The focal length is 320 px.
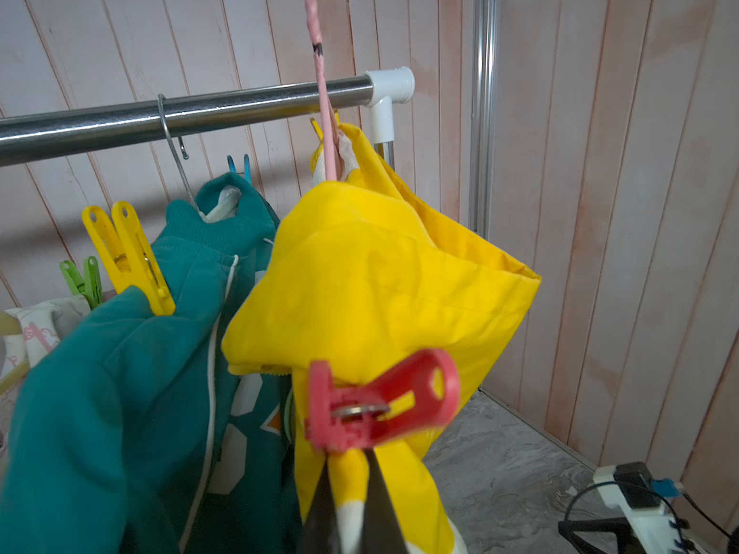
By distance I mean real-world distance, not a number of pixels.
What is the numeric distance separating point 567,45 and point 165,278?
2.333 ft

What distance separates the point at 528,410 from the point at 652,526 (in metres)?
0.56

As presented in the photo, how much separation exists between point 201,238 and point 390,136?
0.20 meters

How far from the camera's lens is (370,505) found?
0.233 ft

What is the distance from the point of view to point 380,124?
0.31 meters

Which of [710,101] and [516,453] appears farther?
[516,453]

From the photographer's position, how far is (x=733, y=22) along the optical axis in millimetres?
429

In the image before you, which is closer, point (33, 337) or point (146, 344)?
point (146, 344)

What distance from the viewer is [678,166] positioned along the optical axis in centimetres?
50.5

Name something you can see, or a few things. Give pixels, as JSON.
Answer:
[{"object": "red clothespin", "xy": [380, 404]}, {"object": "yellow jacket", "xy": [380, 286]}]

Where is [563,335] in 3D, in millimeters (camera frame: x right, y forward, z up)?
(421, 721, -120)

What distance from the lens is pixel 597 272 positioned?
2.082ft

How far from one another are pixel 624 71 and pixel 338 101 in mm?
518

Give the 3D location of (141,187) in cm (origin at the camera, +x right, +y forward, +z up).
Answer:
(-33.0, 44.9, 12.1)

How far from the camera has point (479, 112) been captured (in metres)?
0.70

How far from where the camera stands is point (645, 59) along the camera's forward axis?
0.50m

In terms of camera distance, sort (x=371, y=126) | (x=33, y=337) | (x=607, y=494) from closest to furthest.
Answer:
(x=33, y=337), (x=371, y=126), (x=607, y=494)

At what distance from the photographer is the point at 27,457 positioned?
0.312 feet
